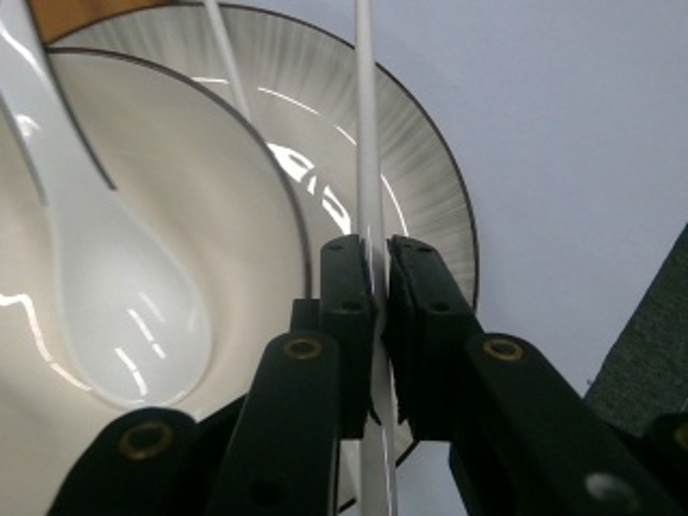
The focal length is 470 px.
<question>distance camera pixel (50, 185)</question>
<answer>about 12.0 cm</answer>
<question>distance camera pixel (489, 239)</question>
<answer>about 19.8 cm</answer>
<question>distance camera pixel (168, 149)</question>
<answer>about 13.6 cm</answer>
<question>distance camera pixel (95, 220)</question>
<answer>about 12.8 cm</answer>
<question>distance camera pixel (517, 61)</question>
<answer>about 21.7 cm</answer>
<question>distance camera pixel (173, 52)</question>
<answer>about 17.3 cm</answer>
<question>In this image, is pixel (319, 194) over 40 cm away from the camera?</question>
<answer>no</answer>
